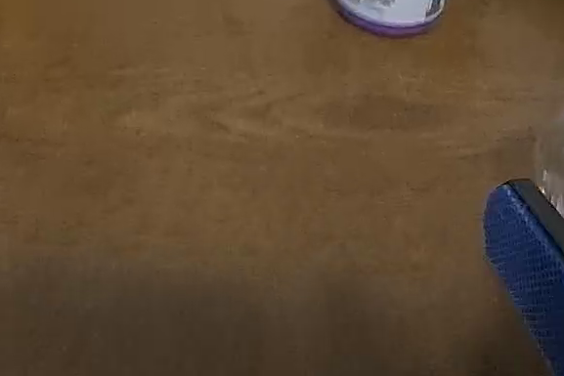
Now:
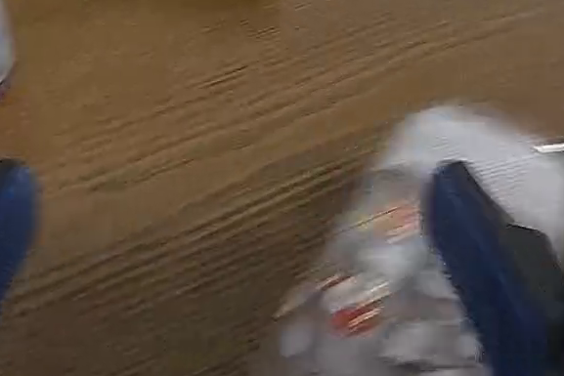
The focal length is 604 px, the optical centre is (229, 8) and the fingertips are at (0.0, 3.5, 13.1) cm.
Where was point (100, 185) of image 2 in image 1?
[500, 96]
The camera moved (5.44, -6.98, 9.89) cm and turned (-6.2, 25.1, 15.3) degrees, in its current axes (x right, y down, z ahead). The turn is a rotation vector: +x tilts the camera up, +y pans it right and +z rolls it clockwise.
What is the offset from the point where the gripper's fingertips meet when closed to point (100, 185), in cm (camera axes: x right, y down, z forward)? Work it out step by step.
In image 1: (500, 96)
Lens distortion: large, but it has little effect on this depth
With the camera's turn undone = (500, 96) rotated by (6.2, -25.1, -15.3) degrees = (225, -9)
Disparity in y = -9 - 185 = -194 px
Pixels from centre = -9 - 8 = -17 px
Depth = (focal length × move down - pixels from centre × move ahead) / disparity = (604 × (-6.98) - (-17) × 9.89) / (-194) = (-4215.92 - (-168.13)) / (-194) = -4047.79 / (-194) = 20.9 cm
Right of the camera ≈ -4.7 cm
Down from the camera ≈ 6.4 cm
Offset = (right, down, depth) - fingertips = (-4.7, 6.4, 20.9) - (0.0, 3.5, 13.1) = (-4.7, 2.9, 7.8) cm
Would the fingertips close on that exact spot? no
